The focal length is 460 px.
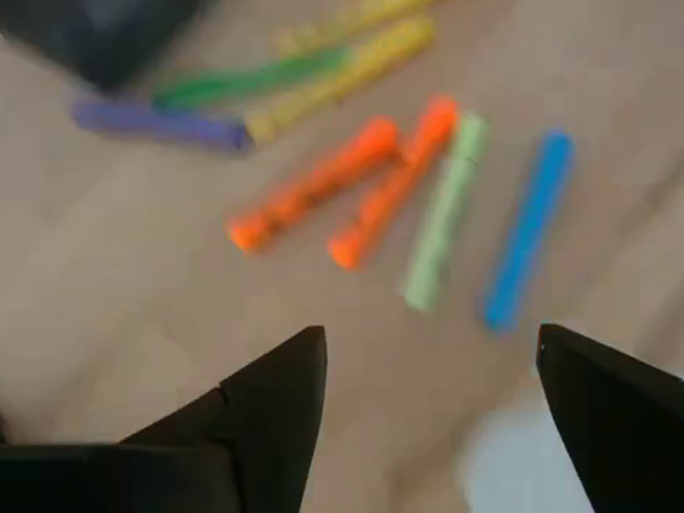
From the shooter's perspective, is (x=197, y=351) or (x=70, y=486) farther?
(x=197, y=351)

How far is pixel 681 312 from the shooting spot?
250 mm

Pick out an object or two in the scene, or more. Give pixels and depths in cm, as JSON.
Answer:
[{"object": "light-green marker", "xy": [445, 211], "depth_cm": 28.2}, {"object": "blue marker", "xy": [527, 227], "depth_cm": 27.0}]

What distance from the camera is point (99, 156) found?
1.086 feet

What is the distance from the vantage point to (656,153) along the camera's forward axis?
0.265 meters

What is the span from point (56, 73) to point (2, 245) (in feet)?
0.414

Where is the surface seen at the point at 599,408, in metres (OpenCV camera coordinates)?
(0.045, 0.027, 0.076)

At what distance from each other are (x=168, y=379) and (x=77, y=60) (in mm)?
207

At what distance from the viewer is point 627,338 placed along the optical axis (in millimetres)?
254

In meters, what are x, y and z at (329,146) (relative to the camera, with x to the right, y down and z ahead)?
(-0.007, -0.072, 0.303)

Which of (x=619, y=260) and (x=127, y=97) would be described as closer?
(x=619, y=260)

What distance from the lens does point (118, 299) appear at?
315mm

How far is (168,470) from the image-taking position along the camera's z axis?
4.6 cm

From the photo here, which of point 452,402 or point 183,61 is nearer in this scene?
point 452,402

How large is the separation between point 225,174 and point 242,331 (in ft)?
0.339

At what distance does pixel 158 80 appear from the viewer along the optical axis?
330 mm

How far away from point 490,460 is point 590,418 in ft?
0.674

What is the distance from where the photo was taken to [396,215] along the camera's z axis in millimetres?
289
